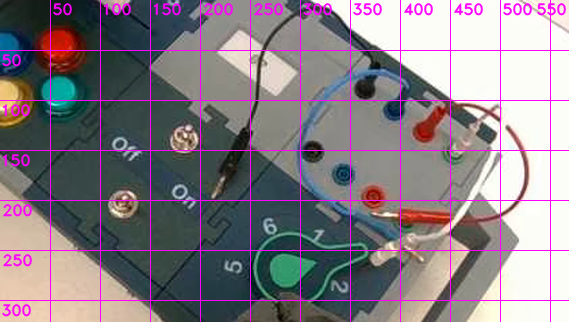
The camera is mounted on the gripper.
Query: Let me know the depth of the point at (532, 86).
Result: approximately 499 mm
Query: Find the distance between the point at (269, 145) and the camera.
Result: approximately 357 mm
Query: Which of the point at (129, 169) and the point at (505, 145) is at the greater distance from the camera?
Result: the point at (505, 145)
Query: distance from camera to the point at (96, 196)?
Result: approximately 331 mm
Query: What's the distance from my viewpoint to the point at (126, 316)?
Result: approximately 390 mm
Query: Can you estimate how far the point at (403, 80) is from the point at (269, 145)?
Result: approximately 89 mm
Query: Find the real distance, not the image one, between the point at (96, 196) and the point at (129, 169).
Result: approximately 25 mm
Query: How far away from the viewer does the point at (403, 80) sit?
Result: approximately 357 mm
